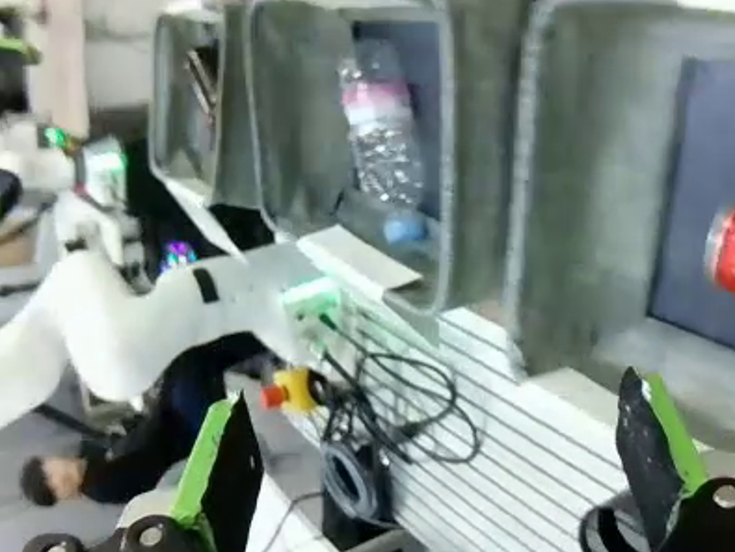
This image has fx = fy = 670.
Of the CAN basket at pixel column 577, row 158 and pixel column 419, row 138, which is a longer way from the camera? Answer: Pixel column 419, row 138.
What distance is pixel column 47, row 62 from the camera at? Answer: 2077 mm.
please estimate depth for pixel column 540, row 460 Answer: 728 mm.
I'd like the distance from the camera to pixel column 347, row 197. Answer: 661 mm.
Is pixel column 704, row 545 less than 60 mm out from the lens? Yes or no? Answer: No.
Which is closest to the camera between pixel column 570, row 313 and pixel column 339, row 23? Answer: Pixel column 570, row 313.
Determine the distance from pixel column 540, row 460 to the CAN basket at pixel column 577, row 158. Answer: 455 mm.
